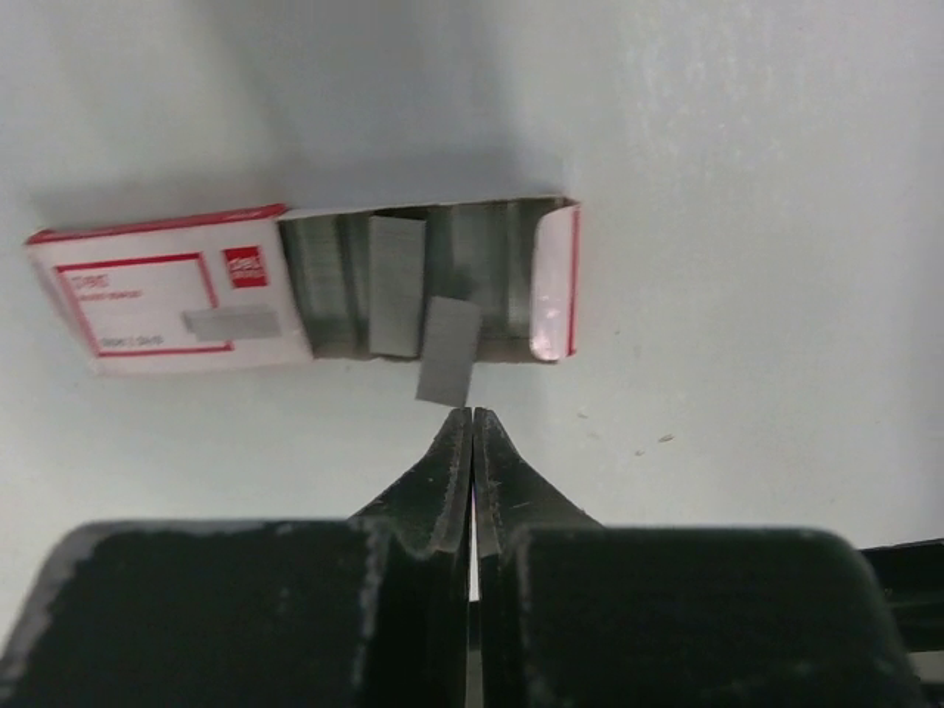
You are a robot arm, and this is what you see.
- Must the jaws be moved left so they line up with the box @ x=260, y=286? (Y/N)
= Y
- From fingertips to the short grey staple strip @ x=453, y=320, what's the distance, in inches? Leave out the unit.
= 1.1
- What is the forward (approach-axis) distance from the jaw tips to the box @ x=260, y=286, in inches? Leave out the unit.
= 0.8
